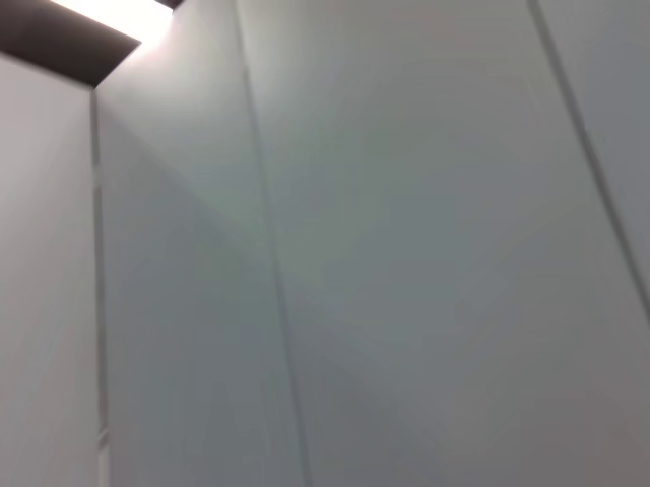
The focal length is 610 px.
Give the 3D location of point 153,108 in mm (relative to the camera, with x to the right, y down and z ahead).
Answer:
(-311, -240, 1081)

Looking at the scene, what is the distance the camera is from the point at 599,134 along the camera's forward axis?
1.878 ft

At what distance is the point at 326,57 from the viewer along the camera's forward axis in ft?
2.69

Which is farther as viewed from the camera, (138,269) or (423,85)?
(138,269)

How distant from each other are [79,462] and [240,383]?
0.32 meters

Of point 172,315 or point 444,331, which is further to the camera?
point 172,315

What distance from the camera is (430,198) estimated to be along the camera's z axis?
67.8 centimetres

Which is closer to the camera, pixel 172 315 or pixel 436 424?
pixel 436 424

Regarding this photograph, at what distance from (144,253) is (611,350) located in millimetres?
733

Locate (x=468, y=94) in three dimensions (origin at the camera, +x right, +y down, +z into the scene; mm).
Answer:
(148, -163, 669)

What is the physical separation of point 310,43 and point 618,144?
0.45 meters

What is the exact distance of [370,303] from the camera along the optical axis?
2.312 ft

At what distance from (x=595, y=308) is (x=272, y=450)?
0.42 meters

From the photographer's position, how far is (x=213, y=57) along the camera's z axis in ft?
3.26

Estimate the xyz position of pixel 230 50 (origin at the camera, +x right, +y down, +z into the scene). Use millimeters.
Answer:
(-159, -305, 967)

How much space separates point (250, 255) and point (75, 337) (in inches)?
14.65

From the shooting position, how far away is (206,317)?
88.4 cm

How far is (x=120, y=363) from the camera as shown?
100.1 cm

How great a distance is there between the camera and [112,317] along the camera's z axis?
1.04 m

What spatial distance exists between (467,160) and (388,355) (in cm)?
22.8

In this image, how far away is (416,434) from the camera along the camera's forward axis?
637 millimetres
